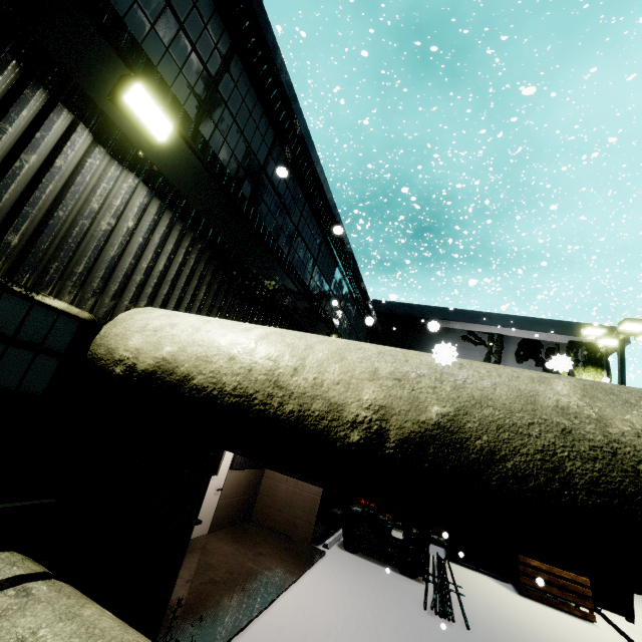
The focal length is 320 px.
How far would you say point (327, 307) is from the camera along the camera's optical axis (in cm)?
830

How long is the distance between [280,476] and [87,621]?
8.95 meters

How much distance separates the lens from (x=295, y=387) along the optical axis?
2062 millimetres

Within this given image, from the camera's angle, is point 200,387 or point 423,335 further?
point 423,335

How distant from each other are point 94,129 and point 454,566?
14835 mm

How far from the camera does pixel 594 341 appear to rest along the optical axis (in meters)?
14.6

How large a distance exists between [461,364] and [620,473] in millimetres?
844

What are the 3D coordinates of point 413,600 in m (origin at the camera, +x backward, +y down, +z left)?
(-7.70, 6.70, -2.23)

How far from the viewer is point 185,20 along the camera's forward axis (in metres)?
3.32

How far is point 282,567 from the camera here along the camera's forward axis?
7.33 metres

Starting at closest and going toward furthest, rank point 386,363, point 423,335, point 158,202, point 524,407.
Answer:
point 524,407
point 386,363
point 158,202
point 423,335

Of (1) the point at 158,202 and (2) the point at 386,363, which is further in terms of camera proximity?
(1) the point at 158,202

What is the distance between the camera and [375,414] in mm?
1854

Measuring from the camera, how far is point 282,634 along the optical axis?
5.16 meters

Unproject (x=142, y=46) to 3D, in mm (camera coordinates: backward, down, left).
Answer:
(-2953, -2524, 1638)

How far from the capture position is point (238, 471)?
29.1 ft

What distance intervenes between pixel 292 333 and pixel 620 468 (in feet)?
6.52

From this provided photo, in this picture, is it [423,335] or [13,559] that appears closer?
[13,559]

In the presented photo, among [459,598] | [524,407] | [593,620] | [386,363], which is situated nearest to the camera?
[524,407]

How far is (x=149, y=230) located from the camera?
312 centimetres

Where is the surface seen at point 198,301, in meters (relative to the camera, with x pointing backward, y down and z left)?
(-3.84, -0.23, 1.47)

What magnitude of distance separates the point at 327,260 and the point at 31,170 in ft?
19.9

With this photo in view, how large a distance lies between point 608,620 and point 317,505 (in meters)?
9.70
